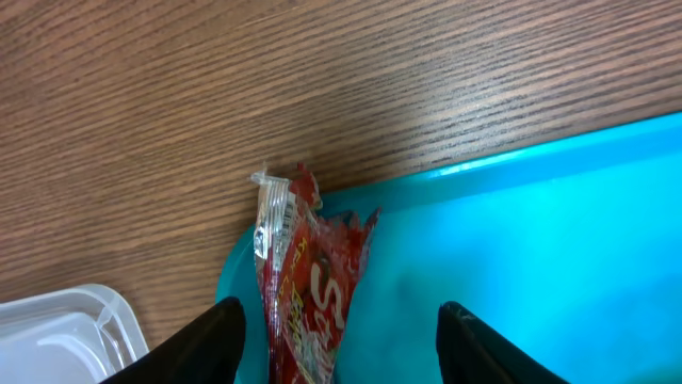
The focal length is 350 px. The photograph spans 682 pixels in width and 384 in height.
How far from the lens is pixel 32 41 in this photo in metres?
0.162

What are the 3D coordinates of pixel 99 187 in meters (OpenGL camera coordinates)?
(-0.114, 0.003, -0.161)

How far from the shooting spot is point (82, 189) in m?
0.163

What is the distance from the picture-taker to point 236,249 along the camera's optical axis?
142 mm

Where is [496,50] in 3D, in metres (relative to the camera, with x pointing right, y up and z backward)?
(0.058, 0.054, -0.130)

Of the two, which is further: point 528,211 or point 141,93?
point 141,93

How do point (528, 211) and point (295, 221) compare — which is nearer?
point (295, 221)

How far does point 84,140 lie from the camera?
16.1 cm

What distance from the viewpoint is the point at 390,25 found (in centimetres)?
13.6

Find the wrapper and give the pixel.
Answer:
[304, 299]

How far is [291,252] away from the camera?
9.1 centimetres

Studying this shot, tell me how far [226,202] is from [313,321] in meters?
0.077

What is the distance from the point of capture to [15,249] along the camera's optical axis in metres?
0.172

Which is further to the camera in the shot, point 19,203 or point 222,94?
point 19,203

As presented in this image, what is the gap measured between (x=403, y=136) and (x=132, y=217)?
12.8 centimetres

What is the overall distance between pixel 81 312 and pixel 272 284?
13.2 centimetres

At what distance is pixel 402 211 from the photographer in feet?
0.447

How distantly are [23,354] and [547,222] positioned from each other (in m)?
0.239
